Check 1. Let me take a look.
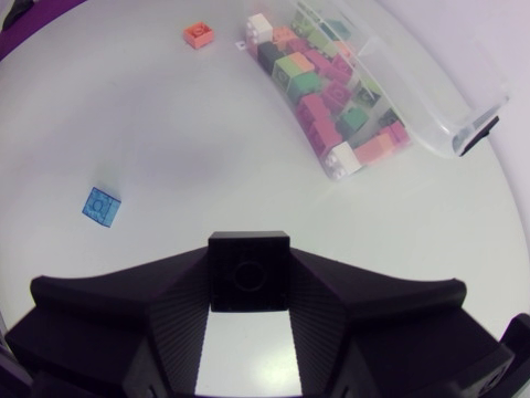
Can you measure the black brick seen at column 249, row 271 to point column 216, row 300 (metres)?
0.019
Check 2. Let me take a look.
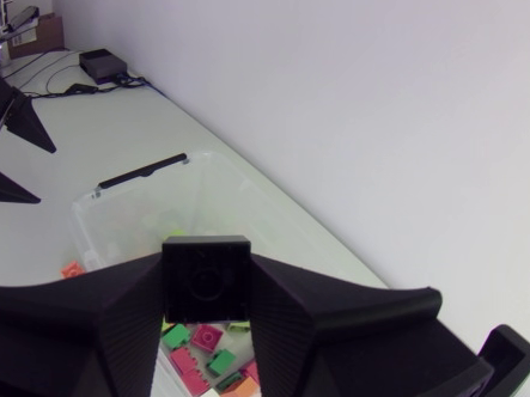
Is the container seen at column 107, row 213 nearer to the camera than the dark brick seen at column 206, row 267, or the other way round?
dark brick
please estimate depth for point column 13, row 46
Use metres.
1.067
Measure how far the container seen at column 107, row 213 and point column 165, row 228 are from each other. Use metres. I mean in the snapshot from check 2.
0.098
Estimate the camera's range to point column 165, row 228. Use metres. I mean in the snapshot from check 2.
0.344
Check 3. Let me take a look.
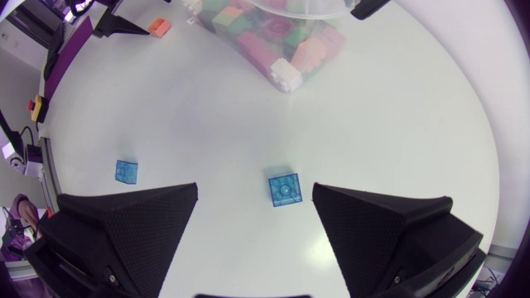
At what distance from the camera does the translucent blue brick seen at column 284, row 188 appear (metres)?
0.192
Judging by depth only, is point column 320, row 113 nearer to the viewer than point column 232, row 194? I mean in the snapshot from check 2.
No
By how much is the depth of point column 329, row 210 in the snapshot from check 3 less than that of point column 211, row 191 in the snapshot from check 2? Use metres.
0.254
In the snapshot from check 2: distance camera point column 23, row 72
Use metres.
0.690
